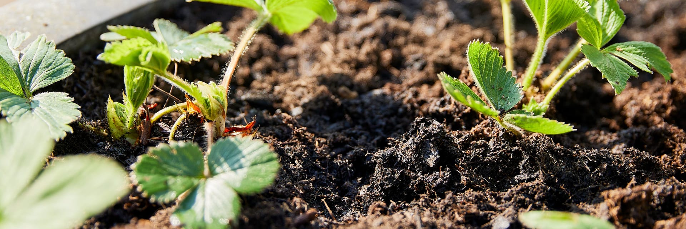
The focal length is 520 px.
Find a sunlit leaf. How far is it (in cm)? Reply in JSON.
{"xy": [492, 76], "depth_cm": 25.8}
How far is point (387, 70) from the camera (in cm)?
36.6
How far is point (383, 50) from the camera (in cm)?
38.1
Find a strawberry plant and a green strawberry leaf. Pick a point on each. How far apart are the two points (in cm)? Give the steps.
Strawberry plant: pixel (157, 63), depth ≈ 23.4 cm
Green strawberry leaf: pixel (193, 41), depth ≈ 24.3 cm
Difference in the image plane ≈ 1.8 cm
Depth difference = 24.3 - 23.4 = 0.9 cm
Straight-line distance = √(difference in the image plane² + depth difference²) = √(1.8² + 0.9²) = 2.0 cm
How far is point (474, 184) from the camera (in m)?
0.25
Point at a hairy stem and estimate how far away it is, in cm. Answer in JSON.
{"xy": [243, 48], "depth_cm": 27.5}
